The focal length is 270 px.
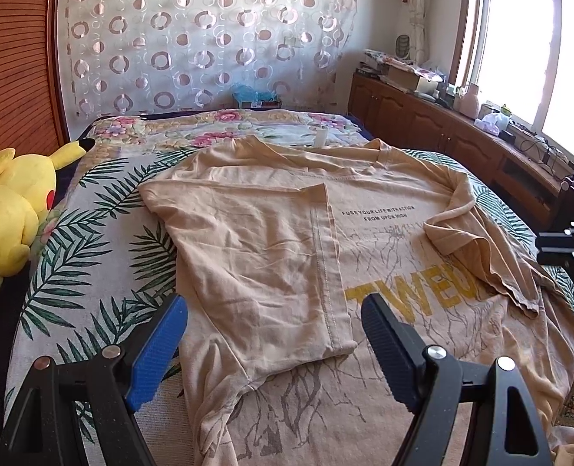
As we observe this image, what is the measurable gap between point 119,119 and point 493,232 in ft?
4.750

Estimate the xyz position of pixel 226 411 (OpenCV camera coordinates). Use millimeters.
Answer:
(-29, 90, 110)

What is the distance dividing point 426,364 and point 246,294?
12.7 cm

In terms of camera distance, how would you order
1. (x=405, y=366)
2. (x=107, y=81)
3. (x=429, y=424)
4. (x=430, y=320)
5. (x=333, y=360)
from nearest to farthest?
(x=429, y=424)
(x=405, y=366)
(x=333, y=360)
(x=430, y=320)
(x=107, y=81)

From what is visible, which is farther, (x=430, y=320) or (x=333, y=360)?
(x=430, y=320)

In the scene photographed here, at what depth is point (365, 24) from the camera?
1.648 m

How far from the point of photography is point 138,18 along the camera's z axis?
1.151 meters

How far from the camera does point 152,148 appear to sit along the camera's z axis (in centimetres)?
93.4

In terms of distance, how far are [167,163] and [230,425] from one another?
30.1cm

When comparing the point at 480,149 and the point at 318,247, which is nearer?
the point at 318,247

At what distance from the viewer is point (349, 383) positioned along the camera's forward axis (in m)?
0.141

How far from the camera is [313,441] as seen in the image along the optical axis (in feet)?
0.369

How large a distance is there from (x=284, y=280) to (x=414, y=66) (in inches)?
81.87

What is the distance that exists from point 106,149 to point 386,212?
102.6 cm

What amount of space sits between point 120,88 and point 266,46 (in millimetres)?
1115

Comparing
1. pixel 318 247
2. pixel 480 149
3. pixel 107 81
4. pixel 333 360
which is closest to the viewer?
pixel 333 360

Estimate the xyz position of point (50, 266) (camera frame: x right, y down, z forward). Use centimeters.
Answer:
(-20.7, 3.1, 16.5)

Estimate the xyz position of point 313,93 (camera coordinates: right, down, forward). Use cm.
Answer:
(22.6, -111.7, 194.9)

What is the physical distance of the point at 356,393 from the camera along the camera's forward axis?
0.136m

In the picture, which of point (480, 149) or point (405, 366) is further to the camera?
point (480, 149)

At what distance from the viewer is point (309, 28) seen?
1576 millimetres

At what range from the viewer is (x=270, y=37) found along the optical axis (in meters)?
1.582

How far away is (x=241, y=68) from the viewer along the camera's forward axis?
5.538 ft
